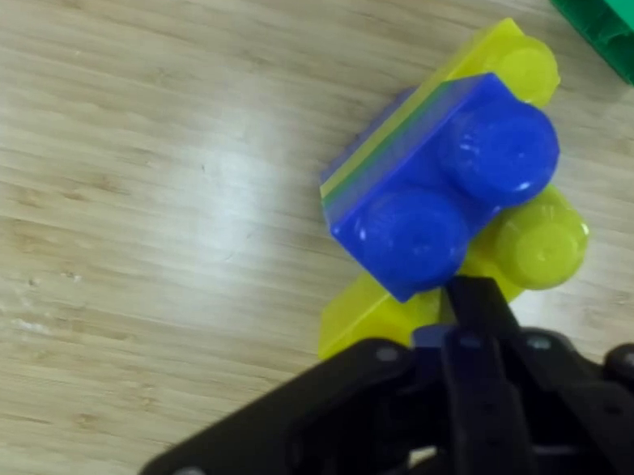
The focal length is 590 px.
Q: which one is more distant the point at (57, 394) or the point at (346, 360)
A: The point at (57, 394) is further.
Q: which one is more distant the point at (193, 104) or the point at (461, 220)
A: The point at (193, 104) is further.
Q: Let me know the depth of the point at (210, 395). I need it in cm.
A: I'd estimate 31.4 cm.
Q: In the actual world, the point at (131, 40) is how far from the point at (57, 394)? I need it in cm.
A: About 17.8 cm apart.
